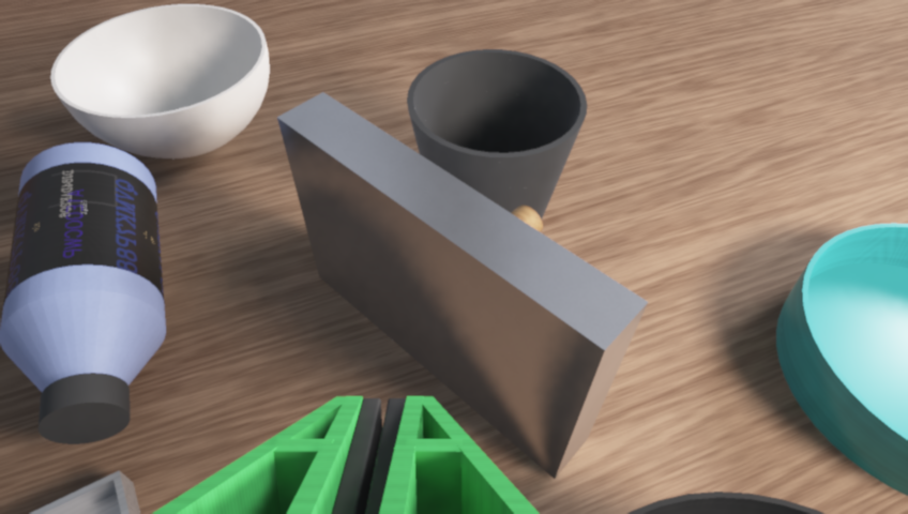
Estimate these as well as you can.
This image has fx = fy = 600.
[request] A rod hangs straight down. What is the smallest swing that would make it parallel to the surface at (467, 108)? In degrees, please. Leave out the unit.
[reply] 10
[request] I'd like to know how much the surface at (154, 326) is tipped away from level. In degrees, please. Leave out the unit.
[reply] 90
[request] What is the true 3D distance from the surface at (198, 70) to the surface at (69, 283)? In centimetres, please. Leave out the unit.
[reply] 22
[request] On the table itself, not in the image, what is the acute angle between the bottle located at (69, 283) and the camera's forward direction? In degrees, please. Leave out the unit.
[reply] 21
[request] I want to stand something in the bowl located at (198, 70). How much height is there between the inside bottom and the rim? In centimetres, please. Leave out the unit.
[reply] 5
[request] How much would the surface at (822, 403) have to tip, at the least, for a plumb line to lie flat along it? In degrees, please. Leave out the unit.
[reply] 4
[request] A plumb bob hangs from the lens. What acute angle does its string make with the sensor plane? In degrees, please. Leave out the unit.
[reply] 50
